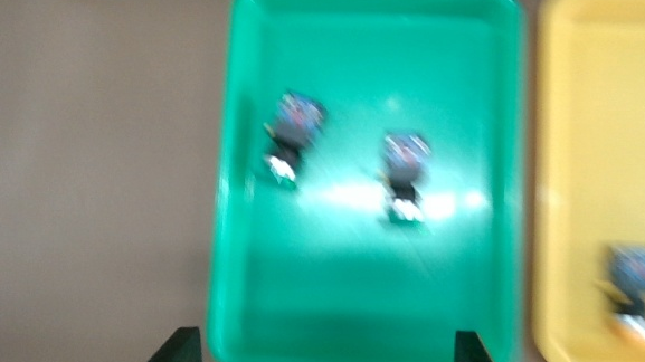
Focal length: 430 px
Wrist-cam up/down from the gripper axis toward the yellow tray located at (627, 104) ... Up
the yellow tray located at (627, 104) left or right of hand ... Right
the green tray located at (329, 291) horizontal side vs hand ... Left
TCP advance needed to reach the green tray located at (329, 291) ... 206 mm
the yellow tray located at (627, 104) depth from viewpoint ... 380 mm
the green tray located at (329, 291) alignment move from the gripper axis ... 14 mm to the left, then 57 mm down
